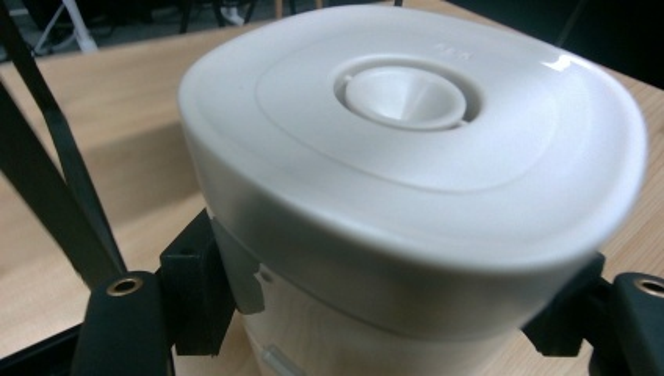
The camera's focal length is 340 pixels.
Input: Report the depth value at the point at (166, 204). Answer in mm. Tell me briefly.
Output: 208 mm or so.
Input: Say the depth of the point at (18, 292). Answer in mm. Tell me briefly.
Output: It's 165 mm away.
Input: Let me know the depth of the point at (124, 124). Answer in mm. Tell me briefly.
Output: Close to 250 mm.
